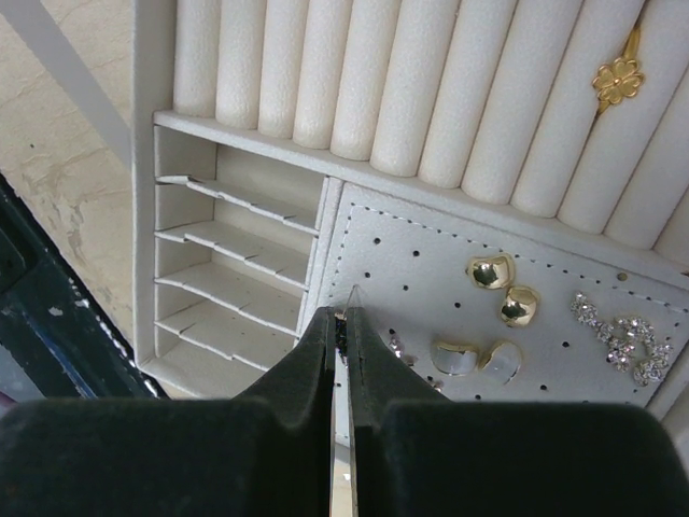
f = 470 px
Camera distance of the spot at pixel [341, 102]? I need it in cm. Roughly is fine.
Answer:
Roughly 14 cm.
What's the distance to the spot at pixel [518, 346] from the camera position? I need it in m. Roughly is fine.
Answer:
The spot at pixel [518, 346] sits about 0.14 m away.
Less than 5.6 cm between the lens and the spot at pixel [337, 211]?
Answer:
Nope.
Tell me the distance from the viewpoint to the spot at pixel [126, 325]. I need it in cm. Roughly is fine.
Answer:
31 cm.
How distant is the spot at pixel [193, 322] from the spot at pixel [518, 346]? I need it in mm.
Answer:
Around 122 mm, point to point.
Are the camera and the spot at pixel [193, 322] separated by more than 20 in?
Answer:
Nope.
